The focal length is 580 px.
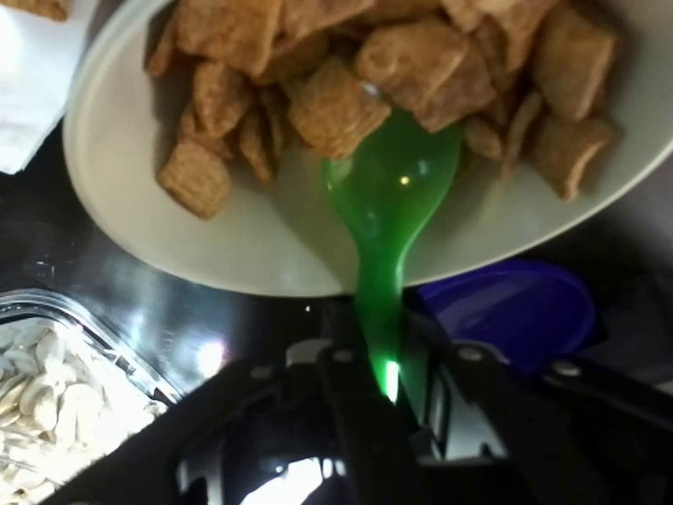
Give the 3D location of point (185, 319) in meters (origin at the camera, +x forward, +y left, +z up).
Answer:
(0.258, 0.070, -0.031)

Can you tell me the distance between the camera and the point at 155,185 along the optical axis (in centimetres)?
12.7

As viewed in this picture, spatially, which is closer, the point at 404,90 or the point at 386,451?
the point at 386,451

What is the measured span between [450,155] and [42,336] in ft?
0.610

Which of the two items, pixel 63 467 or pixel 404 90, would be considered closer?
pixel 404 90

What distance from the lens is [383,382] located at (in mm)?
157

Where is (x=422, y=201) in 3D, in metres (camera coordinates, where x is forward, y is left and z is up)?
(0.143, -0.020, 0.012)

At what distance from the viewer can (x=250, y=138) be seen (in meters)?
0.136

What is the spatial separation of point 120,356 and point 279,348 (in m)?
0.076

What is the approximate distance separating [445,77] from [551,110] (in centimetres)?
2.5

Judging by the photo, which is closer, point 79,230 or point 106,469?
point 106,469

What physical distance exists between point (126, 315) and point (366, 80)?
17.7 cm

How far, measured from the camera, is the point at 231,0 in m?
0.104

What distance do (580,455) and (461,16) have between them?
3.12 inches

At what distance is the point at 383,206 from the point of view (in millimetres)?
144

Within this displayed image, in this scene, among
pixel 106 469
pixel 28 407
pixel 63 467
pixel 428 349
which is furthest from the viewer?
pixel 63 467

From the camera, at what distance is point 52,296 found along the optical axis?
0.773 feet

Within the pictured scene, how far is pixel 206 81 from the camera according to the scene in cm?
11.8

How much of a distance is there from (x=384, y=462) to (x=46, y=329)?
0.651ft

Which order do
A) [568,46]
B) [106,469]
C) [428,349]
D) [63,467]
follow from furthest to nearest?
[63,467], [428,349], [568,46], [106,469]

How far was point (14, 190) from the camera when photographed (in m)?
0.195

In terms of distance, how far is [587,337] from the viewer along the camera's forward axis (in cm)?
25.6

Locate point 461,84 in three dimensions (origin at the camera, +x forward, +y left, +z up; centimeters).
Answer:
(12.2, -2.5, 3.4)
